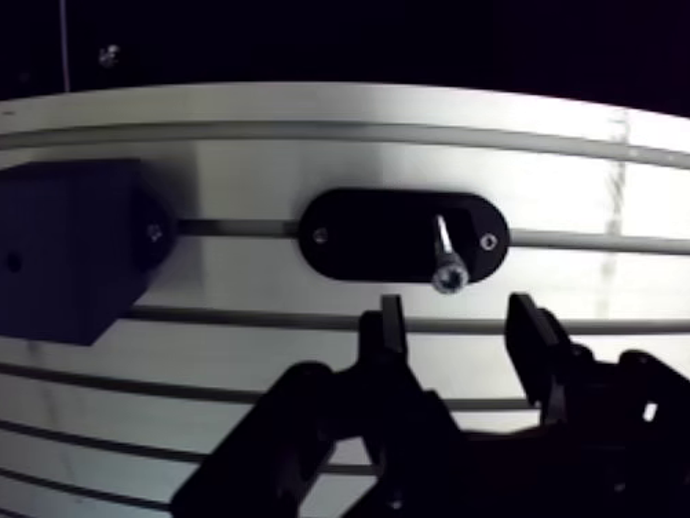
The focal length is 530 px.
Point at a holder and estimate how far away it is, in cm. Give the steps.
Location: (375, 237)
Endpoints: (296, 229), (509, 248)
Size in pixels = √((509 - 296)² + (248 - 229)²) = 214 px
True size ≈ 10.5 cm
Distance = focal length · true size / size in pixels = 530 · 10.5 / 214 = 26.0 cm
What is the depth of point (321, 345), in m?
0.284
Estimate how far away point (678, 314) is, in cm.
27.8
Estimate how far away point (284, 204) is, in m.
0.262
